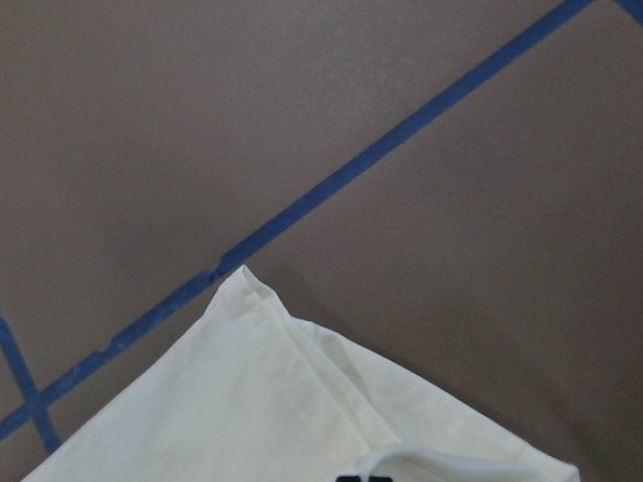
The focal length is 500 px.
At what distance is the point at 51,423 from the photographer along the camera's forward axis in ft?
0.934

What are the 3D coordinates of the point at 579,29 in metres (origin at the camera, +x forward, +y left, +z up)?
(0.262, -0.137, 0.112)

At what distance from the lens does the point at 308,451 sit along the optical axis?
24.4 cm

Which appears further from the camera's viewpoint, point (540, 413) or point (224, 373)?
point (224, 373)

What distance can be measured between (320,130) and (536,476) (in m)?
0.199

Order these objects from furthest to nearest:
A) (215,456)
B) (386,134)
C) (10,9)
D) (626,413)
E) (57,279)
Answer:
(10,9) → (57,279) → (386,134) → (215,456) → (626,413)

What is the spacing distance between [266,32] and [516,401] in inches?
9.77

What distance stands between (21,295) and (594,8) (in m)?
0.368

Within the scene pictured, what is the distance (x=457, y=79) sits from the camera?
0.272 meters

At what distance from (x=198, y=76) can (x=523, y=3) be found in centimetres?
19.3

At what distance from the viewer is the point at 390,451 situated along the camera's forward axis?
18.8cm

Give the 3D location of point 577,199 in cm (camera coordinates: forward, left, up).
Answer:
(24.7, -12.7, 2.1)

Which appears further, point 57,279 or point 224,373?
point 57,279

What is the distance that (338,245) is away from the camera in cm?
26.9

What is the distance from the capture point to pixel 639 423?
222 mm

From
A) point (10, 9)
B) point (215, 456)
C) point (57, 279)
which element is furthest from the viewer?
point (10, 9)

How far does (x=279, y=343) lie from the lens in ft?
0.833

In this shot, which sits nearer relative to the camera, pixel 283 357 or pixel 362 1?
pixel 283 357

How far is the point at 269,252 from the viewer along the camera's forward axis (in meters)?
0.277

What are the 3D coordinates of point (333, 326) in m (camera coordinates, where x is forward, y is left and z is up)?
(0.260, -0.006, -0.045)

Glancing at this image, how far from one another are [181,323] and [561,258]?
202 mm

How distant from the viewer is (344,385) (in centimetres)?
24.3

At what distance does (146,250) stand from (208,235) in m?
0.039
